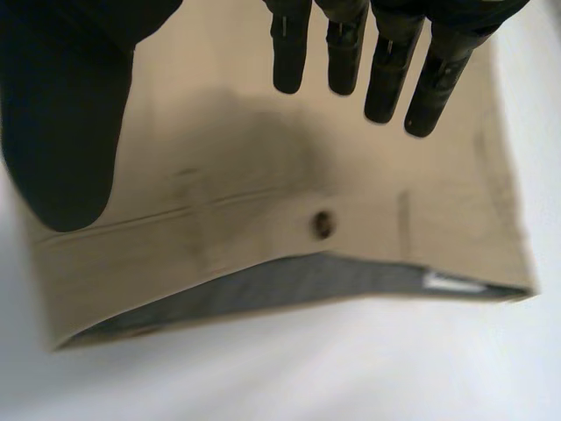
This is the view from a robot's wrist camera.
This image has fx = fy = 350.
Operator: What is the range offset of the white label near x=450, y=283 behind the spot at pixel x=173, y=353 (cm)?
Robot: The gap is 8.2cm.
Operator: Depth order question: does the spot at pixel x=452, y=305 come after the spot at pixel x=275, y=372 going away from the camera?
Robot: Yes.
Operator: Quick one: depth of the spot at pixel x=476, y=355 (cm)?
Robot: The spot at pixel x=476, y=355 sits about 29.0cm away.
Operator: Quick one: depth of the spot at pixel x=248, y=353 (cm)?
Robot: That's 23.5cm.
Operator: Distance from camera: which is greater, the spot at pixel x=470, y=270 or the spot at pixel x=280, y=378?
Robot: The spot at pixel x=470, y=270 is further away.
Operator: Checking: how far is the white label near x=450, y=283 from the spot at pixel x=173, y=353 (cm)?
Robot: Around 23.4cm, point to point.
